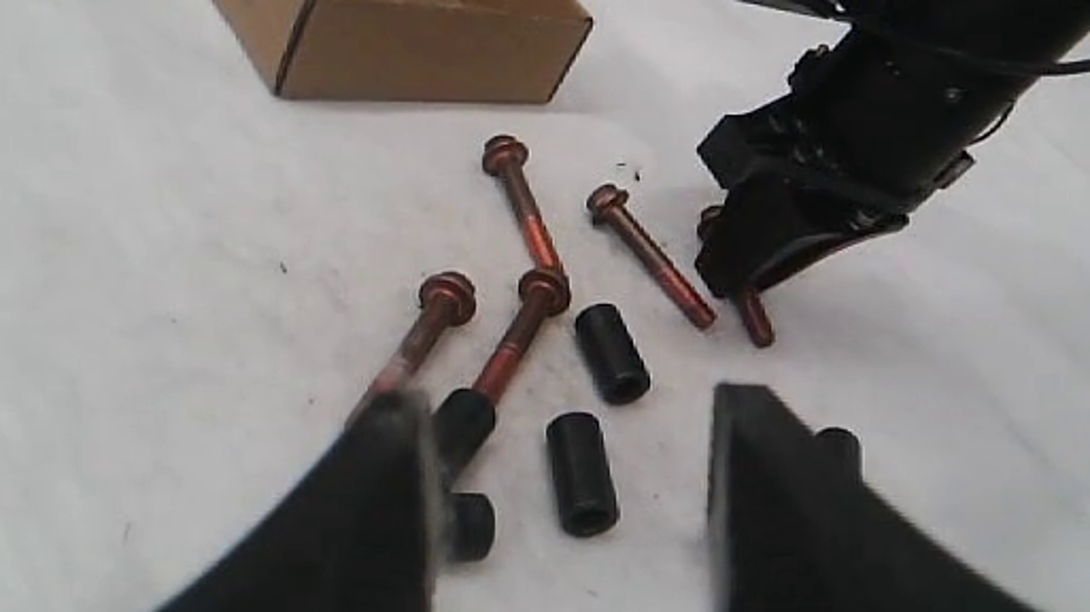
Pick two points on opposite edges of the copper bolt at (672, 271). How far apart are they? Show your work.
Real span ≈ 6.9 cm
Edges: (593, 192), (715, 314)
Apparent span = √((715 − 593)² + (314 − 192)²) = 173 px
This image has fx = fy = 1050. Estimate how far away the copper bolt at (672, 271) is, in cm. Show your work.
Distance from the camera = focal length × real span / apparent span = 1050 × 6.9 / 173 = 41.9 cm
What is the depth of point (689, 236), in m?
0.452
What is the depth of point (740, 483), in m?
0.104
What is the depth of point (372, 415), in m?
0.109
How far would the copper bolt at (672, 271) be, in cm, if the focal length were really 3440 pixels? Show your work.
Distance from the camera = focal length × real span / apparent span = 3440 × 6.9 / 173 = 137.2 cm
